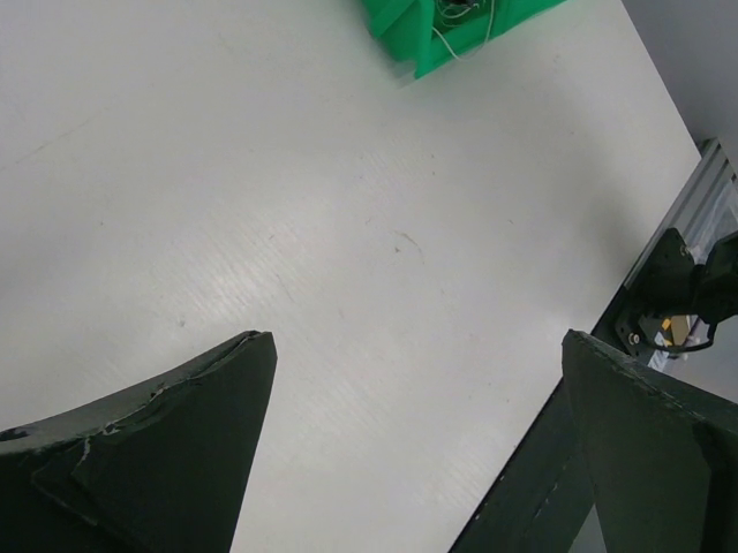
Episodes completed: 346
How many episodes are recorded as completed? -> 346 episodes
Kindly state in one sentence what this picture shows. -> The picture shows a mostly bare, pale work surface seen from above between two dark gripper fingers, with part of a green object at the top and black equipment at the right.
Looking at this photo, what's the depth of the spot at pixel 301,278 in inches? -> About 15.9 inches from the camera.
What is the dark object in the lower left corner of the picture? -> A gripper finger
How much further from the camera does the spot at pixel 597,228 appear to be than the spot at pixel 299,247 in inches? -> Depth difference is 6.5 inches.
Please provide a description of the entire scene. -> The view looks down on a pale, lightly scuffed work surface that is mostly empty, with two dark gripper fingers entering from the lower corners. A green object with thin, light-coloured wires is partly visible at the top edge. Beyond the edge of the surface on the right, there is a metal rail and some black equipment with a cable.
How far into the scene is the tabletop seen at 213,173, counting from the camera in inches? -> The tabletop seen at 213,173 sits about 14.9 inches away.
